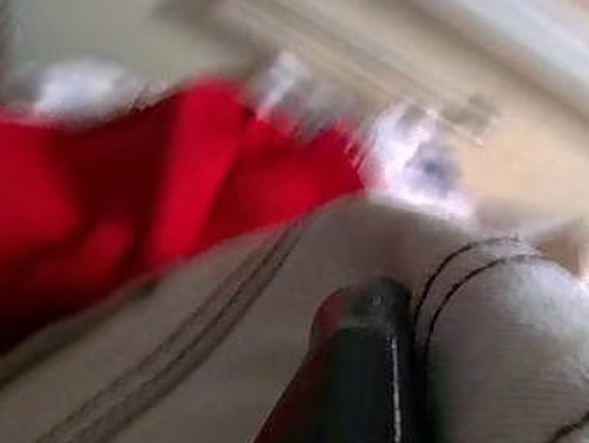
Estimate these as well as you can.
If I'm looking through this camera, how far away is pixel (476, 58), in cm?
46.5cm
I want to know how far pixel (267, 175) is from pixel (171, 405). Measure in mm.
152mm
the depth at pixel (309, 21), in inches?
17.7in
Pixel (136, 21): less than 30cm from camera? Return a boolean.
false
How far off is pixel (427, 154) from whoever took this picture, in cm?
37.8cm
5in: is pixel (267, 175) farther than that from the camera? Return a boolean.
true
